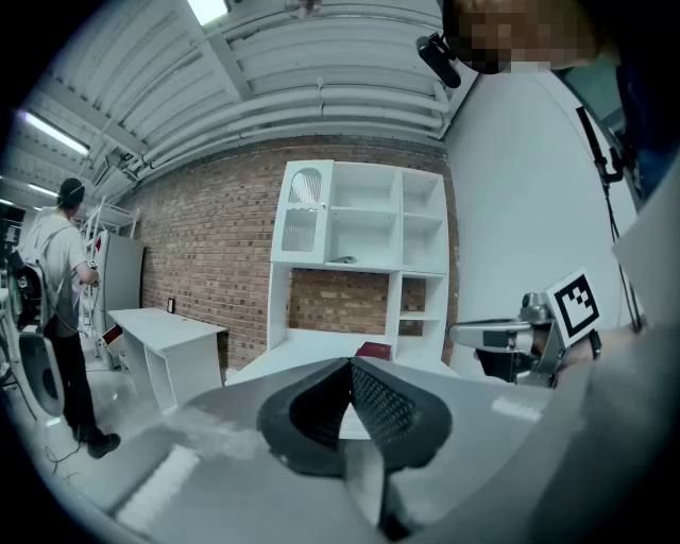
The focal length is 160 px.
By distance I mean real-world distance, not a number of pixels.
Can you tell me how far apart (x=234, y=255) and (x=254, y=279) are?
28.2 cm

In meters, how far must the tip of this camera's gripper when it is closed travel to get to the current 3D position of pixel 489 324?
0.179

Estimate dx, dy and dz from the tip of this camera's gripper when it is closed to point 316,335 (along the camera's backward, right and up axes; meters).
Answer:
(-0.897, -0.196, -0.339)

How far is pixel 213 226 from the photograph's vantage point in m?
1.158

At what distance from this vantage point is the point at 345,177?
37.85 inches

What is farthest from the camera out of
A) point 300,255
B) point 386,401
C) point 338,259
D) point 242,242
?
point 242,242

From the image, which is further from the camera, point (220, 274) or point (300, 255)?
point (220, 274)

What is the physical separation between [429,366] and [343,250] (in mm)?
848

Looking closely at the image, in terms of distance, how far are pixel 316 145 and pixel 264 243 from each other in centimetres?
98.4

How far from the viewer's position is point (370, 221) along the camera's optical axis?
0.949 metres

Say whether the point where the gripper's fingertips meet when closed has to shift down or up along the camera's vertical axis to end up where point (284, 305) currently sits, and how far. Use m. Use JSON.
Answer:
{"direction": "down", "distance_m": 0.142}

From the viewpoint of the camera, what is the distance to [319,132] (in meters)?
1.181

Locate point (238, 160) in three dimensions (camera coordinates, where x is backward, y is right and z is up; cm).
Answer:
(-119.9, -103.4, 111.7)

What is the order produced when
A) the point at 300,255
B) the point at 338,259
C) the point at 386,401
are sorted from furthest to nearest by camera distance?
the point at 338,259 > the point at 300,255 > the point at 386,401

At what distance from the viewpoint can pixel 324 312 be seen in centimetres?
109.4

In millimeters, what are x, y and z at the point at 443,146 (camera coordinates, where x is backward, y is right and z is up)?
(-1152, 951, 1250)

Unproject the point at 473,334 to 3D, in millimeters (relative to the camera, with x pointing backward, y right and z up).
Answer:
(-163, 161, -74)

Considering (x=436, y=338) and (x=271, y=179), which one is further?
(x=271, y=179)

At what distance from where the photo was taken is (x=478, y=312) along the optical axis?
0.847 m

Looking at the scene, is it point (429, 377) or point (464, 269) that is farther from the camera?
point (464, 269)

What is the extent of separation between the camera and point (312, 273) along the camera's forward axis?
111.1cm

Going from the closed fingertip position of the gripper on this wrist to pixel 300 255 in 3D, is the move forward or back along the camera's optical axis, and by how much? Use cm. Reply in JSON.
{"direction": "forward", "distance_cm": 69.3}

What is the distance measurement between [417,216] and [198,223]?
182.4cm

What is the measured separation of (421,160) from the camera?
114.7 cm

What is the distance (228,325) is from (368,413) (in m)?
1.434

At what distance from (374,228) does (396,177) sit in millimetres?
352

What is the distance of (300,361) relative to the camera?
29.17 inches
